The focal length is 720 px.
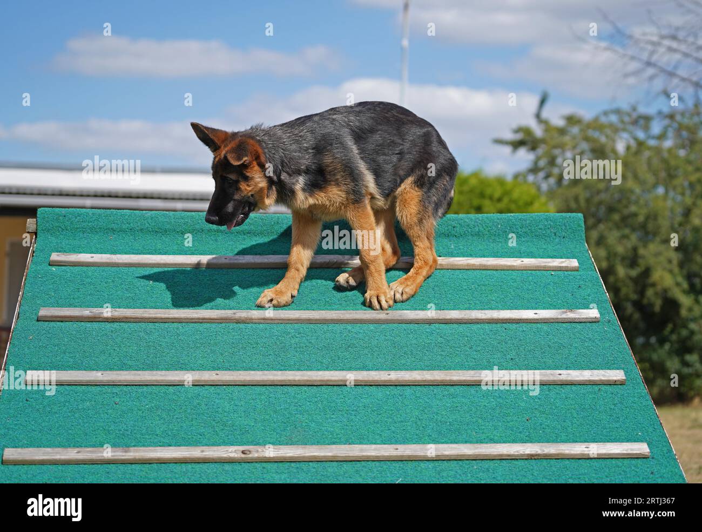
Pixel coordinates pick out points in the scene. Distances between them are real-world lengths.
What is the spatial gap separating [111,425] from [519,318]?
3.02m

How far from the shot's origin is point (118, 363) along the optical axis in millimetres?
4938

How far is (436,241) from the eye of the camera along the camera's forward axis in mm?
6426

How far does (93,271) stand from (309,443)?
2.50 metres

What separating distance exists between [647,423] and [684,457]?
4392 millimetres

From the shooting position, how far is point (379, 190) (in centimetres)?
564

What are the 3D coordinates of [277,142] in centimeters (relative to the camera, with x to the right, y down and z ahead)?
(-54, -92, 533)

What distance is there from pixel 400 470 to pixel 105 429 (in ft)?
6.04

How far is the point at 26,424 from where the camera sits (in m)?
4.47

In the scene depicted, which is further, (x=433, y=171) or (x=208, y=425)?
(x=433, y=171)

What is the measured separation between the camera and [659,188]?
1390cm

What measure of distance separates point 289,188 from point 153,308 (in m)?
1.38

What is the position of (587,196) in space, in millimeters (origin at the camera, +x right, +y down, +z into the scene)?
(4587, -1353, 13969)

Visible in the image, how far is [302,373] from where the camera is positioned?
485 centimetres

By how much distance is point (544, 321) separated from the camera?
18.2ft

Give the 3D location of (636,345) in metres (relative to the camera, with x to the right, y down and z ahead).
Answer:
(5.50, 1.53, 13.84)

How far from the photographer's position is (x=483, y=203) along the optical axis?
36.0 feet

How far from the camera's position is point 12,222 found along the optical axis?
1652 cm

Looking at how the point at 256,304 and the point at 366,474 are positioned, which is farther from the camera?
the point at 256,304
